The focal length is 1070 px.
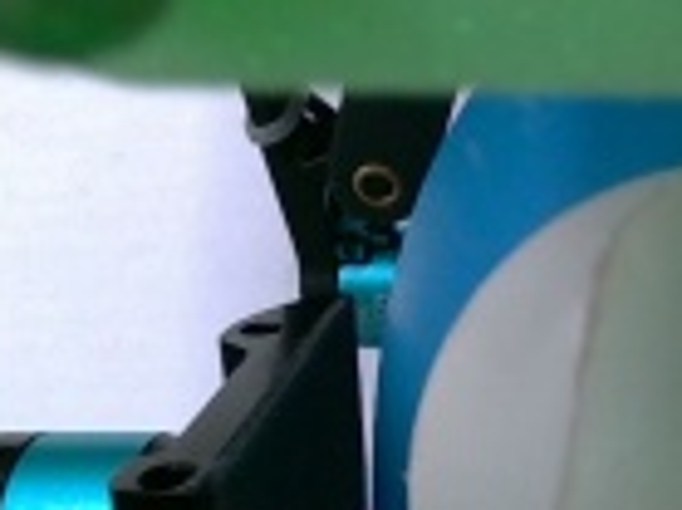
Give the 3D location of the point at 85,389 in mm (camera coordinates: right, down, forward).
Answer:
(-85, 48, 395)

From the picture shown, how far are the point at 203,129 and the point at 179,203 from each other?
2.7cm

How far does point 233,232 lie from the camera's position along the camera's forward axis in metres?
0.384

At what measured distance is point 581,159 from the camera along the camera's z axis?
93 millimetres

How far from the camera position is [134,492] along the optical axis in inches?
3.13

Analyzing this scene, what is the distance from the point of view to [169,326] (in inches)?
15.28

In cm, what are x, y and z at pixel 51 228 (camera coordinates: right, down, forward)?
(-9.7, -0.8, 40.3)

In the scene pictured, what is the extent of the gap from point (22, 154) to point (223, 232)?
0.078m

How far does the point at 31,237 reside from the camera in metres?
0.405

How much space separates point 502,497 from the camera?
0.260 ft

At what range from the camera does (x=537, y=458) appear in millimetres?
78

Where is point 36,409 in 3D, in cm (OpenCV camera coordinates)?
(-10.3, 5.5, 40.0)

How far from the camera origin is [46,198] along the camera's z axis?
404 millimetres

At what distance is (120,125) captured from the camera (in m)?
0.398
